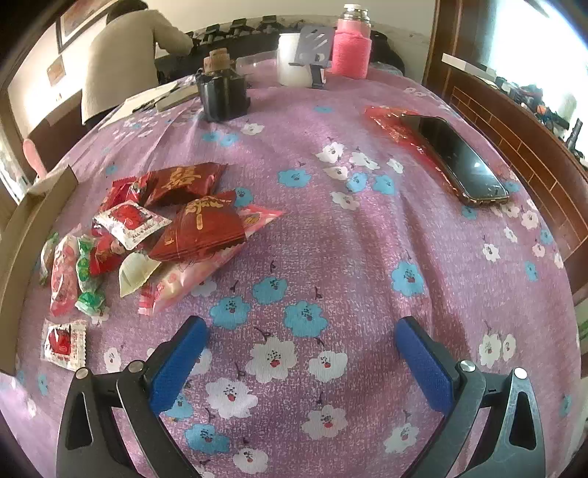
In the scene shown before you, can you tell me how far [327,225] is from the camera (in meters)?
0.149

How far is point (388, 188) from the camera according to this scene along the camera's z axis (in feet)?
0.548

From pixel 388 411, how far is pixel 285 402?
52 mm

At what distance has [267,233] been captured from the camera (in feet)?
0.478

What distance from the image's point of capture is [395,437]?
0.078 meters

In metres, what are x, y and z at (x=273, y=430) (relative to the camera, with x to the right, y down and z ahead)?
(-0.013, 0.084, 0.083)

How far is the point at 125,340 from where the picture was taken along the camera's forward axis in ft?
0.340

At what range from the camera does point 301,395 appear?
0.093m

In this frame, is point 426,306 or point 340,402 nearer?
point 340,402

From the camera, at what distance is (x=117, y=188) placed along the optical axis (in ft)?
0.535

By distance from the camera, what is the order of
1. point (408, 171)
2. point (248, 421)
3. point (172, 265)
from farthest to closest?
point (408, 171), point (172, 265), point (248, 421)

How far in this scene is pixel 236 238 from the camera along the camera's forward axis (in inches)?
4.24

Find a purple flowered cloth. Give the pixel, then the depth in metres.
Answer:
(368,235), 0.143 metres

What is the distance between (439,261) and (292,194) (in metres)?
0.116

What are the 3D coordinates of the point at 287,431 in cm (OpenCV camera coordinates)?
(-0.6, 8.4, 8.3)

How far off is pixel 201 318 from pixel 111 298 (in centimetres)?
8.6

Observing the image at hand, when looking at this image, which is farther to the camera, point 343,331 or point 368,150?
point 368,150

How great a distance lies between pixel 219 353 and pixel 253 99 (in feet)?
1.077
